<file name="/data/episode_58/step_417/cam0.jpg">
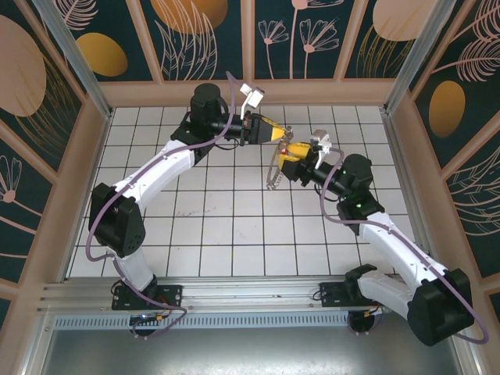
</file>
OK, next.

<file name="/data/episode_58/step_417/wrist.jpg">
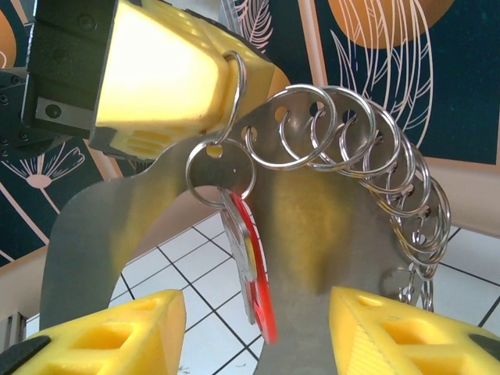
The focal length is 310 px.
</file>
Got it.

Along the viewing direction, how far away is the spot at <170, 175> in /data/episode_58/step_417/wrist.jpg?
Around 78 millimetres.

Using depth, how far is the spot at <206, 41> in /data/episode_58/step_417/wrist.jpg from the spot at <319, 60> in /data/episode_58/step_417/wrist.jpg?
~630 millimetres

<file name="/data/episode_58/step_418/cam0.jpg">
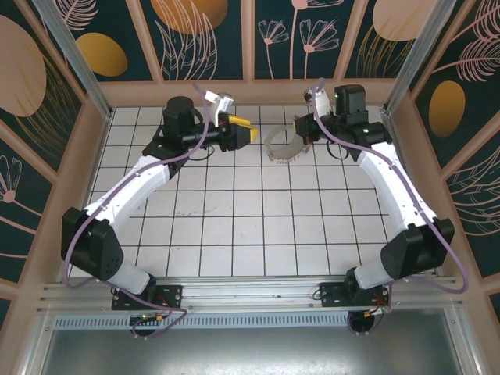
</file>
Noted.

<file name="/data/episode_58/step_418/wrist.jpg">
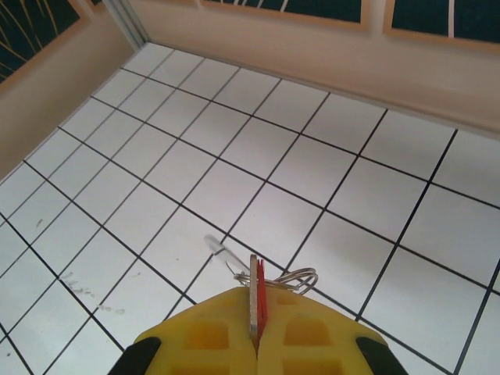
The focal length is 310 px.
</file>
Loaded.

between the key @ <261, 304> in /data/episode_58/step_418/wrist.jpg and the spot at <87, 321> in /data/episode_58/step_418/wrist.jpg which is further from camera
The spot at <87, 321> in /data/episode_58/step_418/wrist.jpg.

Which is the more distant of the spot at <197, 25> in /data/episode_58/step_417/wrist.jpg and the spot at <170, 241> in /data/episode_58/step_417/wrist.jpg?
The spot at <170, 241> in /data/episode_58/step_417/wrist.jpg is deeper.

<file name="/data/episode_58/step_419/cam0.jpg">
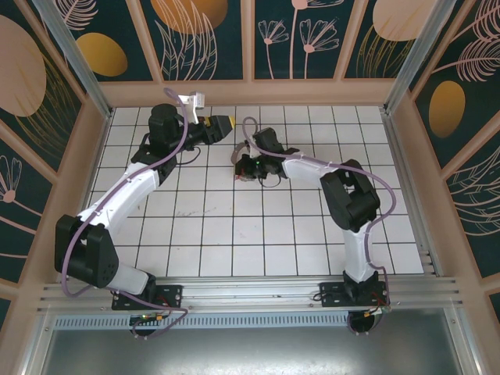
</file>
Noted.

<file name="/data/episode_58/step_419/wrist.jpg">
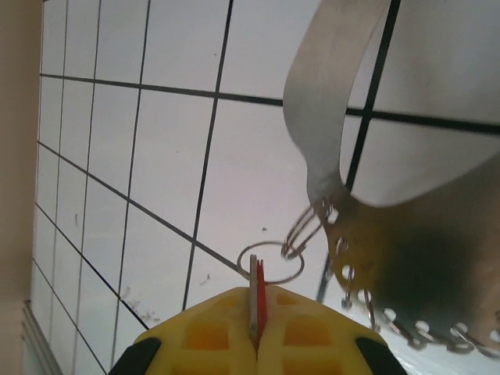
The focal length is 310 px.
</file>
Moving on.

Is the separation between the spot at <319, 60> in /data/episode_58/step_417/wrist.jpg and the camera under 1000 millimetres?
yes

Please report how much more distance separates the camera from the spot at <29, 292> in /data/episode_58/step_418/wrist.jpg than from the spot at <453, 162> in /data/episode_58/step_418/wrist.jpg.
It's 70 millimetres farther away.

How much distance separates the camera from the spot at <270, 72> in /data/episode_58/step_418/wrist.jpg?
That's 592 millimetres.

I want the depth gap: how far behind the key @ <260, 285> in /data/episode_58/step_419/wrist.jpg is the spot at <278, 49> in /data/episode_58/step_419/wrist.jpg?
That's about 86 millimetres.

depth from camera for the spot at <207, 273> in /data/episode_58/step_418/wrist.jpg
Estimated at 420 millimetres.

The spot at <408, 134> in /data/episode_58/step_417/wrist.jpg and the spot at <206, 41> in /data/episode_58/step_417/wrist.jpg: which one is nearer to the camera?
It's the spot at <206, 41> in /data/episode_58/step_417/wrist.jpg.

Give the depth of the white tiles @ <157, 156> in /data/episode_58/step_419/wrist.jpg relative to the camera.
I'd say 246 millimetres.

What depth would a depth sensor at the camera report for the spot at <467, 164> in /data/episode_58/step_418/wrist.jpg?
Maybe 404 millimetres.

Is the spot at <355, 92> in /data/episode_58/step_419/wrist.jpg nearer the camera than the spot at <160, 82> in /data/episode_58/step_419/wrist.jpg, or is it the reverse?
The spot at <355, 92> in /data/episode_58/step_419/wrist.jpg is closest.

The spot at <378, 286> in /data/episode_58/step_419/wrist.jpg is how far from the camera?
It's about 132 millimetres away.

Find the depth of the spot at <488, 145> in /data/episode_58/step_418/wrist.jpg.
Depth: 410 millimetres.

